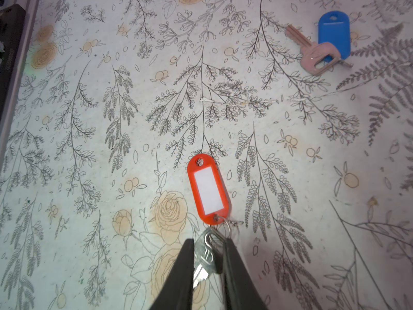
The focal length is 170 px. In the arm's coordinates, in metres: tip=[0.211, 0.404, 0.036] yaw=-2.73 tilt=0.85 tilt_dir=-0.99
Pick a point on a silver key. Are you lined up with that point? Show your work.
Silver key: at (205, 255)
Where the gripper would land if lowered vertically: (212, 244)
Error right in the picture ≈ -0.005 m
Error up in the picture ≈ -0.006 m
Picture right, in the arm's axes = (cos(yaw), sin(yaw)) = (cos(-2.73), sin(-2.73)) = (-0.916, -0.400)
Picture up, in the arm's axes = (-sin(yaw), cos(yaw)) = (0.400, -0.916)
Move = error right * picture right + error up * picture up = -0.005 * (-0.916, -0.400) + (-0.006) * (0.400, -0.916) = (0.002, 0.007) m
Target = tip + move = (0.211, 0.404) + (0.002, 0.007) = (0.213, 0.411) m
Length of the move = sqrt(0.002^2 + 0.007^2) = 0.007 m
Lined up (within 0.02 m)? 0.007 < 0.02, so yes
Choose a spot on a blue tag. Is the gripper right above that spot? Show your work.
Blue tag: at (334, 34)
Where the gripper would land if lowered vertically: (212, 244)
Error right in the picture ≈ 0.102 m
Error up in the picture ≈ 0.143 m
Picture right, in the arm's axes = (cos(yaw), sin(yaw)) = (cos(-2.73), sin(-2.73)) = (-0.916, -0.400)
Picture up, in the arm's axes = (-sin(yaw), cos(yaw)) = (0.400, -0.916)
Move = error right * picture right + error up * picture up = 0.102 * (-0.916, -0.400) + 0.143 * (0.400, -0.916) = (-0.036, -0.172) m
Target = tip + move = (0.211, 0.404) + (-0.036, -0.172) = (0.175, 0.232) m
Length of the move = sqrt((-0.036)^2 + (-0.172)^2) = 0.176 m
Lined up (within 0.02 m)? 0.176 >= 0.02, so no
